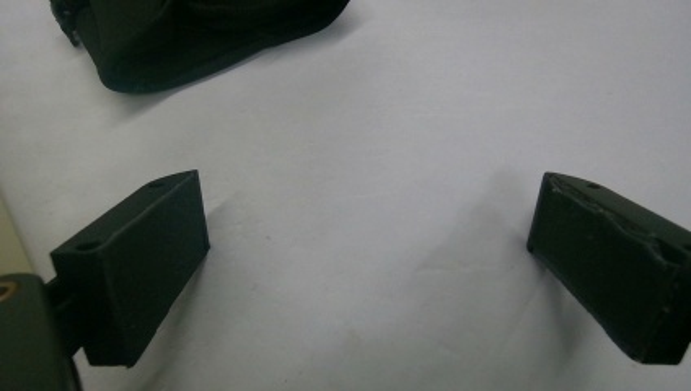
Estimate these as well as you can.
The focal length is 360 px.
the spot at pixel x=688, y=219 z-depth (metres) = 0.103
the spot at pixel x=383, y=355 distance to camera (metres) = 0.087
distance the spot at pixel x=364, y=46 to the spot at pixel x=413, y=194 (metres) = 0.061
estimated depth of the spot at pixel x=364, y=46 (metres) = 0.129
lens-to-spot at pixel x=54, y=132 distance (metres) = 0.112
nearest to cam (the spot at pixel x=82, y=131|the spot at pixel x=292, y=360) = spot at pixel x=292, y=360
